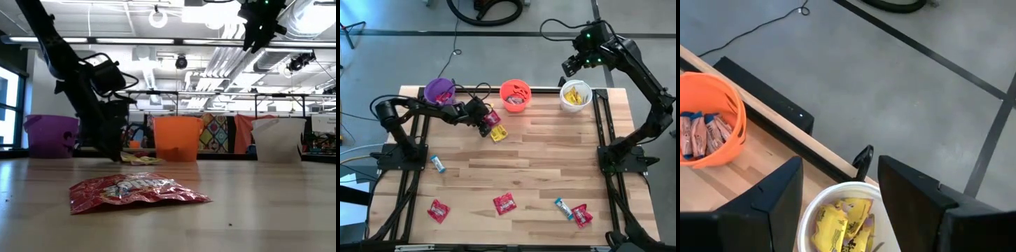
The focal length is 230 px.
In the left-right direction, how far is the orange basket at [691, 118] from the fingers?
left: 245 mm
